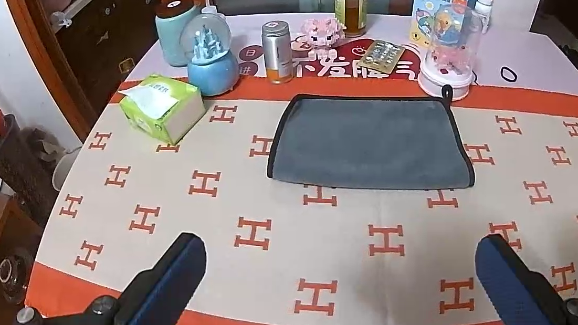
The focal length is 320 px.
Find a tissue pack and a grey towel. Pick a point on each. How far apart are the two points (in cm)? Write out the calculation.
Tissue pack: at (161, 107), depth ≈ 47.0 cm
Grey towel: at (371, 144), depth ≈ 49.3 cm
Gap across the image ≈ 34.4 cm
Depth gap = 49.3 - 47.0 = 2.3 cm
Total distance = √(gap across the image² + depth gap²) = √(34.4² + 2.3²) = 34.5 cm
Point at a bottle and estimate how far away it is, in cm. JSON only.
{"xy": [351, 2], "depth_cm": 65.4}
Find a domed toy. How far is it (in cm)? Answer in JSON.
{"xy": [450, 57], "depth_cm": 53.5}
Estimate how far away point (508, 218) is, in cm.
41.7
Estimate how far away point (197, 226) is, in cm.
40.7
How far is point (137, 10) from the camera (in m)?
1.538
